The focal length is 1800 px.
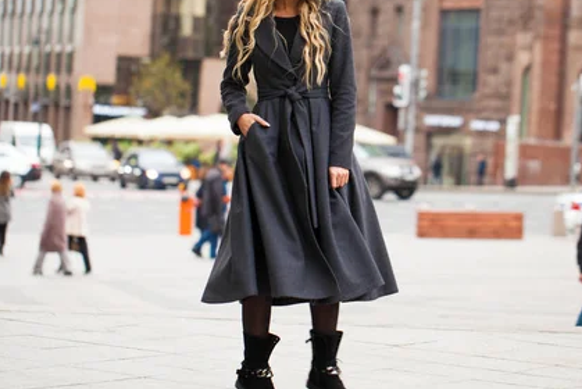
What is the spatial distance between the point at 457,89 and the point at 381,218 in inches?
1435

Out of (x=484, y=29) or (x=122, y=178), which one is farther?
(x=484, y=29)

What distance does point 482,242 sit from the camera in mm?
35545

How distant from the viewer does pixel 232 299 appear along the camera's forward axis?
24.0 ft

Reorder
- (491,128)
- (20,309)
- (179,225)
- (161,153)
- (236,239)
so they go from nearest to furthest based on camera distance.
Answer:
(236,239) < (20,309) < (179,225) < (161,153) < (491,128)

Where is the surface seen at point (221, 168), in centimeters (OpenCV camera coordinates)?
(-115, -42, 2980)

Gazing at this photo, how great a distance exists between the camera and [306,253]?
7.36 m

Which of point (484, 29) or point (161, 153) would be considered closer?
point (161, 153)

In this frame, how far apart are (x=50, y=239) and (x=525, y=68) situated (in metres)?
52.9

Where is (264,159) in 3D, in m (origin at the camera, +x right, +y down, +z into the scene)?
(-0.11, -0.14, 7.38)

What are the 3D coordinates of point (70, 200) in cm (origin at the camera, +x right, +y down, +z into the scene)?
(-317, 9, 2593)

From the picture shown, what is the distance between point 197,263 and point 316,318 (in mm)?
19792

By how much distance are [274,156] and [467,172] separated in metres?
70.2

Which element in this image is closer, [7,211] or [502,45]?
[7,211]

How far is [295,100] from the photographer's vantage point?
7.49m

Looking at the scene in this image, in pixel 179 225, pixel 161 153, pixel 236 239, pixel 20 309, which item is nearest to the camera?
pixel 236 239

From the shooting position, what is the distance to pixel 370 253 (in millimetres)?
7449

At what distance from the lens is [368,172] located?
5448 centimetres

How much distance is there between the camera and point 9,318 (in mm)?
10127

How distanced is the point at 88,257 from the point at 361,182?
677 inches

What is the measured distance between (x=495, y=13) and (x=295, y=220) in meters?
70.3

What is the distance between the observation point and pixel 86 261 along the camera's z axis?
24357 mm

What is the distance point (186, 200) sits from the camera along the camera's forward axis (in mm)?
34768
